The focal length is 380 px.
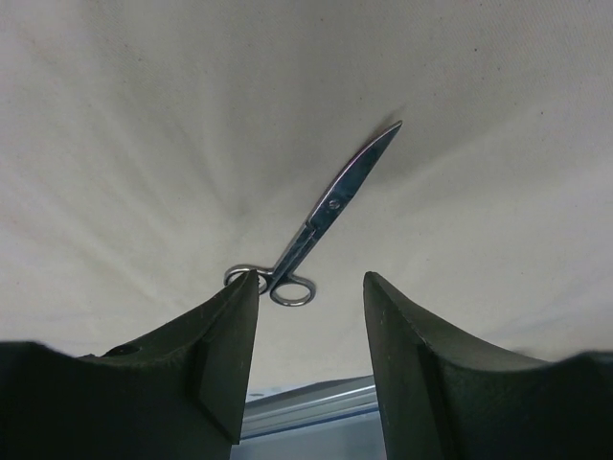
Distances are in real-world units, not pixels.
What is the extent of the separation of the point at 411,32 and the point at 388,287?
7.9 cm

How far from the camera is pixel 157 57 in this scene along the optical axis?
11.4 cm

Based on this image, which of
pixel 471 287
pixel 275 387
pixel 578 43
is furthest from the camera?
pixel 275 387

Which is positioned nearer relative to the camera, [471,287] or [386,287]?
[386,287]

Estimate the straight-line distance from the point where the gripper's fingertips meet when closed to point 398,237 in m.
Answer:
0.057

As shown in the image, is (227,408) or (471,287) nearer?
(227,408)

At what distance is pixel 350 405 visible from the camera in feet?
1.284

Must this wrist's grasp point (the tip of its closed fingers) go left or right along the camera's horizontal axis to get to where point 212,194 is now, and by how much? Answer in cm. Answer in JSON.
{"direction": "left", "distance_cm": 4.2}

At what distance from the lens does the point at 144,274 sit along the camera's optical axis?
0.662 ft

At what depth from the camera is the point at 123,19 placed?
4.17 inches

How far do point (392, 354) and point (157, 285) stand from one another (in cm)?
15.5

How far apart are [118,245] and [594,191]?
0.722 feet

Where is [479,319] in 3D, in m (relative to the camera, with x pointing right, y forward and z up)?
(0.110, 0.250, -0.056)

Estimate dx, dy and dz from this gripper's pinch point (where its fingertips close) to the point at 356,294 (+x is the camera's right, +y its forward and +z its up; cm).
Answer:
(2.6, 7.3, -1.7)

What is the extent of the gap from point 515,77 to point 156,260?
0.175 m

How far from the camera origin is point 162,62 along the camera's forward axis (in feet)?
0.379

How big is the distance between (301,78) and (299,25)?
16 millimetres

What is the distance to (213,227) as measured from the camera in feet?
0.572

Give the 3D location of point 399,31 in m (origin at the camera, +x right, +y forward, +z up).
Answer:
(0.025, 0.110, 0.061)

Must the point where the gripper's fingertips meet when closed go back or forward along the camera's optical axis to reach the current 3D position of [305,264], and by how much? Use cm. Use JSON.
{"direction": "forward", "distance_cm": 4.8}

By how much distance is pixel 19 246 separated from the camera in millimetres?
181

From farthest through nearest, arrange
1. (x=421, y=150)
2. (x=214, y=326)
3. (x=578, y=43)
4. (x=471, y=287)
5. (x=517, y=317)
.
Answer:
(x=517, y=317) > (x=471, y=287) > (x=421, y=150) > (x=578, y=43) > (x=214, y=326)

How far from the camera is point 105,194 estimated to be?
156 mm

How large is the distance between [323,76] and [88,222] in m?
0.125

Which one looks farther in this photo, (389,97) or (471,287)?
(471,287)

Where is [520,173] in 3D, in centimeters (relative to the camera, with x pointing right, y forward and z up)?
(8.5, 15.4, 2.6)

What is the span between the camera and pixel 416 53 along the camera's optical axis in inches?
4.55
